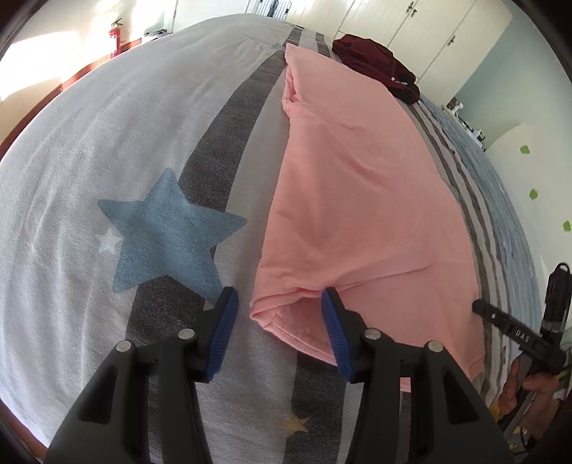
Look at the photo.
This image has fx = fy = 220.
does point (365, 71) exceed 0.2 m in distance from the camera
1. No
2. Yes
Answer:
2
